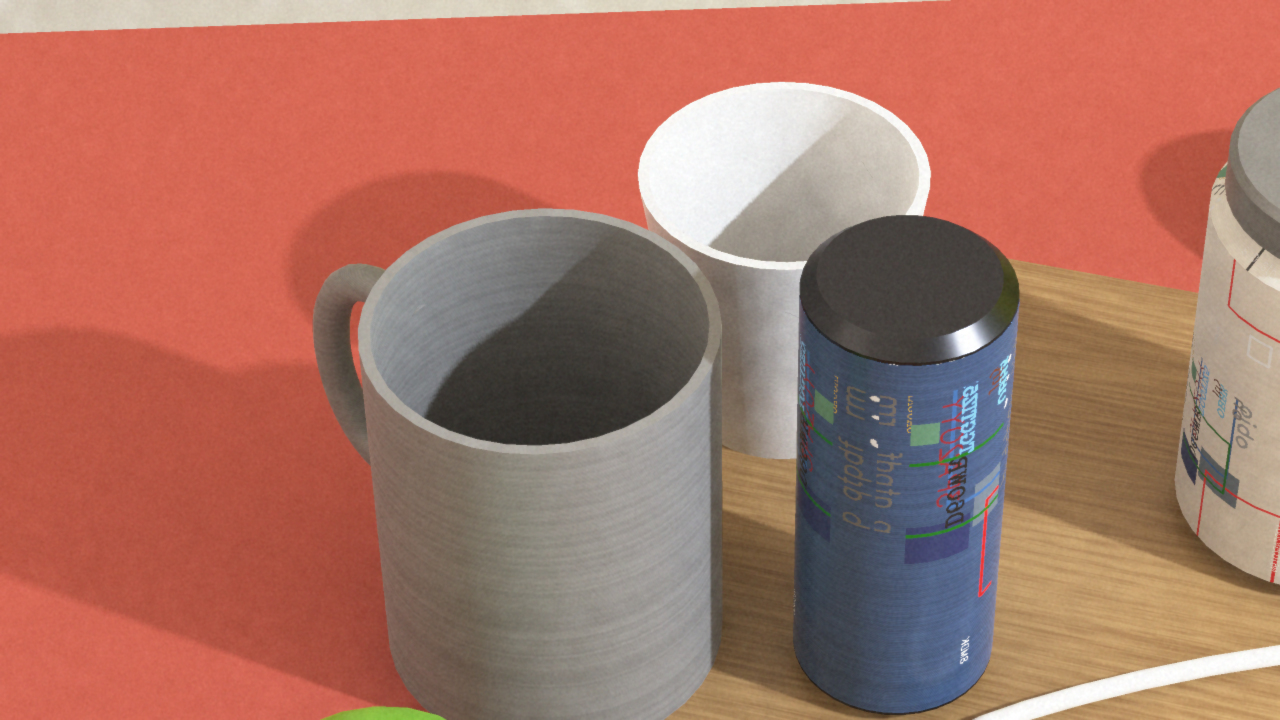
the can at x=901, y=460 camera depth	809 millimeters
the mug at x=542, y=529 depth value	814 millimeters
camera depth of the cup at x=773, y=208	962 millimeters
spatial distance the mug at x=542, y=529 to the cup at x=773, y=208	181 millimeters
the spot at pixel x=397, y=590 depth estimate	861 millimeters
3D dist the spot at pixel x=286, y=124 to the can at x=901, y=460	325 millimeters
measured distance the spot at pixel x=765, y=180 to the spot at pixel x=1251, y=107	155 millimeters
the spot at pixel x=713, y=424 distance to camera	833 millimeters
